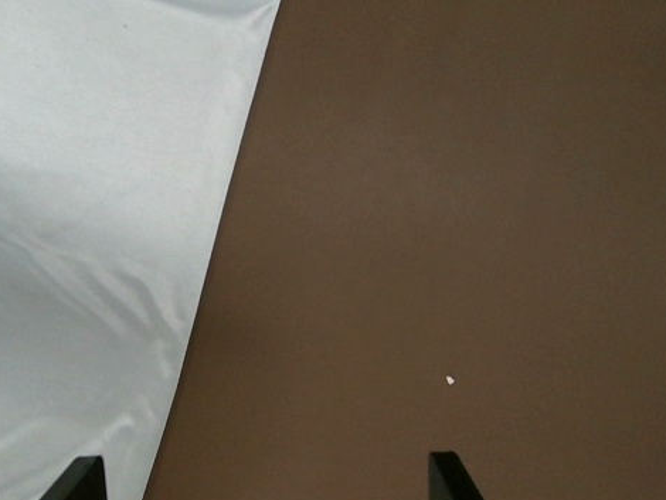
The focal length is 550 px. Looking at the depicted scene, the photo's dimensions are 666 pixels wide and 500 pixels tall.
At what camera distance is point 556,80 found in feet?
2.058

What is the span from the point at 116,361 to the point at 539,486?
0.523 m

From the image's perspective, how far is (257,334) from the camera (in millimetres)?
616

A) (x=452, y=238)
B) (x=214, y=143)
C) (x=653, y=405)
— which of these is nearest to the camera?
(x=214, y=143)

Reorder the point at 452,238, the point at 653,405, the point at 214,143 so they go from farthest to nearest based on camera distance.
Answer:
the point at 653,405
the point at 452,238
the point at 214,143

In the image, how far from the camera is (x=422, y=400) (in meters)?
0.643

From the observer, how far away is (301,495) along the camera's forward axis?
2.094 feet

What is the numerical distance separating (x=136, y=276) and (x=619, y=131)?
56.9cm

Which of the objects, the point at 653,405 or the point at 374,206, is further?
the point at 653,405

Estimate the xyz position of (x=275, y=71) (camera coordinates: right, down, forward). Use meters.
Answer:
(-0.063, -0.193, 0.595)

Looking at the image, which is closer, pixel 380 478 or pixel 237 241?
pixel 237 241

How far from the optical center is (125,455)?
24.00 inches

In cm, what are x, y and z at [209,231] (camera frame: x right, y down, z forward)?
(-13.7, -2.0, 60.0)

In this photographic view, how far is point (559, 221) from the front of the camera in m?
0.642

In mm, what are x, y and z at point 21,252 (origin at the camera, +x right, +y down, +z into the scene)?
(-341, 3, 581)

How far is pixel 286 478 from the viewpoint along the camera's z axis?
63.5 cm

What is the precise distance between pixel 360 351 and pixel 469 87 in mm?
321

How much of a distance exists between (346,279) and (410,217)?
10.0 cm

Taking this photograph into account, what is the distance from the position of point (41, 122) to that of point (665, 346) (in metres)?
0.758

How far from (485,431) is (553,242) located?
0.772ft

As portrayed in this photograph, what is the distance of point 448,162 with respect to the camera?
62.3 centimetres

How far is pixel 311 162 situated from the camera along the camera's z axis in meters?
0.607
